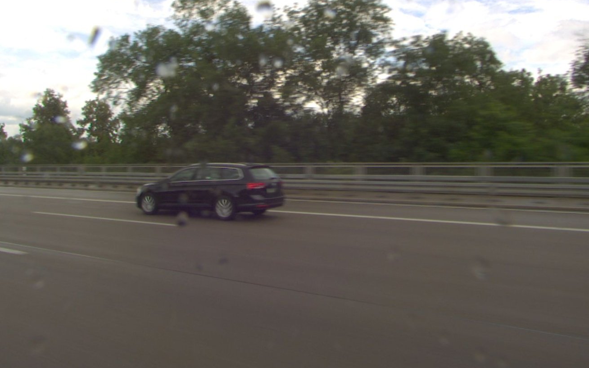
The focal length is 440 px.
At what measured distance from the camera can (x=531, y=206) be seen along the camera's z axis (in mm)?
14492

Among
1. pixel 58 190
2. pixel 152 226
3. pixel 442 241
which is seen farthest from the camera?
pixel 58 190

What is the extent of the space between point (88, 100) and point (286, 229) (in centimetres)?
7245

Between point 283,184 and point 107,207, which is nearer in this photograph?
point 283,184

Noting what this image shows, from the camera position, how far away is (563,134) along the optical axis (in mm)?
26320

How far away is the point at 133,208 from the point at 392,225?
8153 mm

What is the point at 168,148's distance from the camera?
35659 mm

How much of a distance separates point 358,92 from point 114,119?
46.4 m

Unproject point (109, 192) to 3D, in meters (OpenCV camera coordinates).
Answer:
(-9.22, 0.38, 21.60)

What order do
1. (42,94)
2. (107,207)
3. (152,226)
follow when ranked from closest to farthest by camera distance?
1. (152,226)
2. (107,207)
3. (42,94)

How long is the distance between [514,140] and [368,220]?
48.5 ft

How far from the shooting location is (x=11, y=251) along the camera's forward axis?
7.28 m

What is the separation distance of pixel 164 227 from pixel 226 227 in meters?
1.43

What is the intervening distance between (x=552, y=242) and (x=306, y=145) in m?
19.5

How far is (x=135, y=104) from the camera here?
1470 inches

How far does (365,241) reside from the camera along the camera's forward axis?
8403 mm

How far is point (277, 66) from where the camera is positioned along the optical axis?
84.8 ft

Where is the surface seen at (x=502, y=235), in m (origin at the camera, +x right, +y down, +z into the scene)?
(4.15, 0.98, 9.10)

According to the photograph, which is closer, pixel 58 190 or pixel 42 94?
pixel 58 190

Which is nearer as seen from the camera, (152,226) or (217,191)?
(152,226)

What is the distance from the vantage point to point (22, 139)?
4031 cm

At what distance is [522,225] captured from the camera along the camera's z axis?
34.7 feet

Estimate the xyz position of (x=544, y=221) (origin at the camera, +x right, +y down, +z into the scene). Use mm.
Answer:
(6138, 864, 11237)
